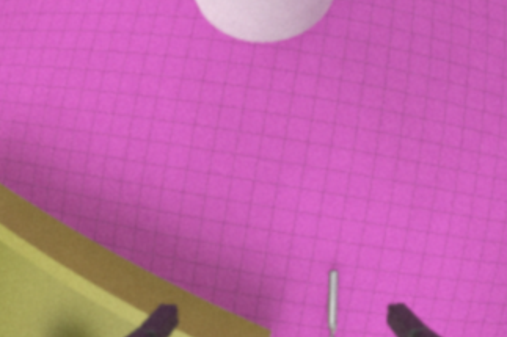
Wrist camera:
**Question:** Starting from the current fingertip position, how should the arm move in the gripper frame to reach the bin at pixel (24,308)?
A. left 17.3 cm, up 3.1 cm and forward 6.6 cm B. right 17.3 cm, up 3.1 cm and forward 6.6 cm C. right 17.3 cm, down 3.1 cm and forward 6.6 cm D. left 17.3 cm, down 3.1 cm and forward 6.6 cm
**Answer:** D

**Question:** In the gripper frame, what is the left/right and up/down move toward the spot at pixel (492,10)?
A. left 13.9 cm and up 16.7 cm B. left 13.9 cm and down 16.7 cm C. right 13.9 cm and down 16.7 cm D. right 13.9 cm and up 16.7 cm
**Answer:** D

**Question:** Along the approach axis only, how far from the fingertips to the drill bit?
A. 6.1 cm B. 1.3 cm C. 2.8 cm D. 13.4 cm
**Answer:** A

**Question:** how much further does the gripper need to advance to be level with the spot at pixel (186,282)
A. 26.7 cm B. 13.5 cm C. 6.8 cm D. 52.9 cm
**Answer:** C

